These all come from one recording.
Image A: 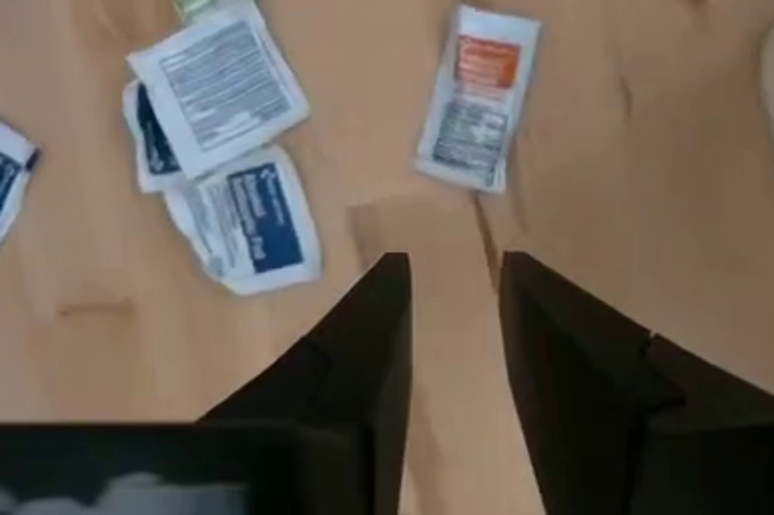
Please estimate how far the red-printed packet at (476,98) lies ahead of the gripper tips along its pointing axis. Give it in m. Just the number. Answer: 0.124
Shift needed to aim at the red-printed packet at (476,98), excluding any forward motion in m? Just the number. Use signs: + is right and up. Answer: [0.013, 0.004]
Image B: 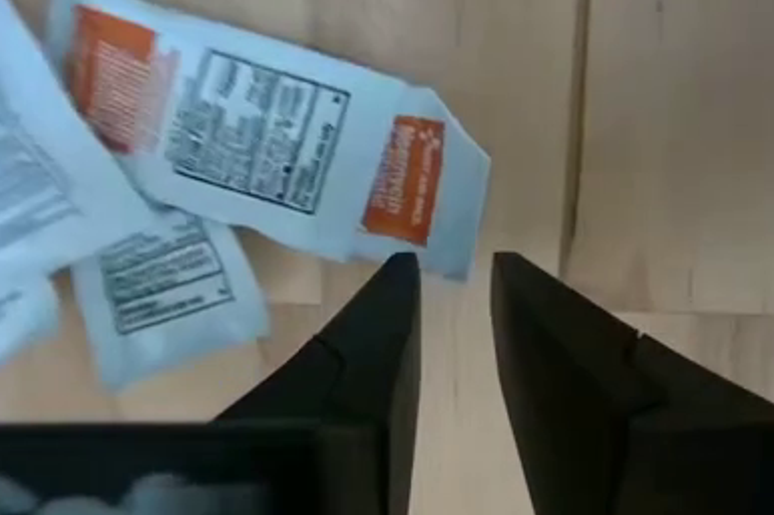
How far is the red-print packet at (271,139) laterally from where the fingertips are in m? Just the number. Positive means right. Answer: -0.034
